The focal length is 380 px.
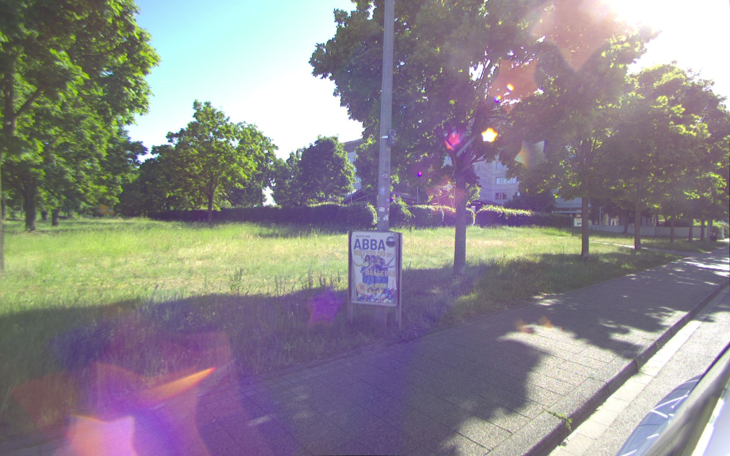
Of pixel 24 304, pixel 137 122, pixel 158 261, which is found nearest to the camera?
pixel 24 304

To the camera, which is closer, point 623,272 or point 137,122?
point 137,122

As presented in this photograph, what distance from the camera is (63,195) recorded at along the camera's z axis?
20342 mm

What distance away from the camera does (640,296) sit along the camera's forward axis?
753 centimetres

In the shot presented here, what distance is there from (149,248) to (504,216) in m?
34.8

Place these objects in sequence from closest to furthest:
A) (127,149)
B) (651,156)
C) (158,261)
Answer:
(158,261), (651,156), (127,149)

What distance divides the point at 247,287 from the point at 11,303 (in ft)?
11.7

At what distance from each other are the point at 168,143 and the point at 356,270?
96.5 feet

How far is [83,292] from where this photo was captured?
642cm

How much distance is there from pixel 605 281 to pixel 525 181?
21.6ft

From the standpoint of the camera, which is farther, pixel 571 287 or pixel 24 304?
pixel 571 287

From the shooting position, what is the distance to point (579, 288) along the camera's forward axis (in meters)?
8.12

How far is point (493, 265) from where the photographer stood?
470 inches

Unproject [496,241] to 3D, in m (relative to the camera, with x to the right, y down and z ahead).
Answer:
(7.80, 0.97, 21.53)

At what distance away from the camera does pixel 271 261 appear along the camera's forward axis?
11.3 metres

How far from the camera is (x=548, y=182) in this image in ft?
48.9

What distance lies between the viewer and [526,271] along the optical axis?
10.3 metres

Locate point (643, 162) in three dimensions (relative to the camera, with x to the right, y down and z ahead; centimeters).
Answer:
(1092, -226, 1454)

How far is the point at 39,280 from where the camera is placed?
25.7 feet

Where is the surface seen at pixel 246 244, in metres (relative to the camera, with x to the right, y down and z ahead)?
(-4.30, 0.75, 14.34)

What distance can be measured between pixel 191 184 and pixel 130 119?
21.6m

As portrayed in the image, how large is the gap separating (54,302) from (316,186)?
103 ft

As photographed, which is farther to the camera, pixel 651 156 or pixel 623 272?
pixel 651 156
